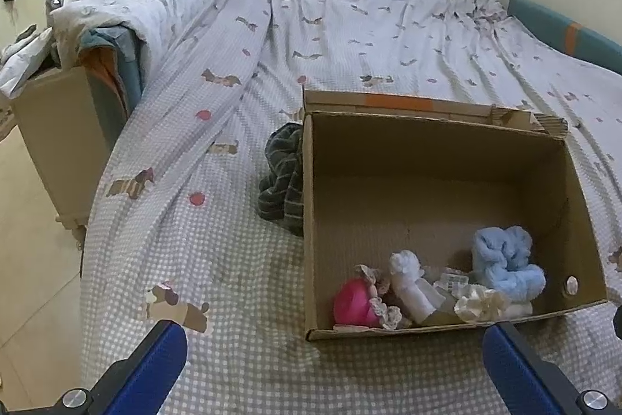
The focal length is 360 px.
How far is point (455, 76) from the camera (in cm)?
77.7
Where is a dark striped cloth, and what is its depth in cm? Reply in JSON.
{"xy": [280, 178], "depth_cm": 40.3}
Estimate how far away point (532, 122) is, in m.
0.391
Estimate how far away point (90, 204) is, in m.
0.837
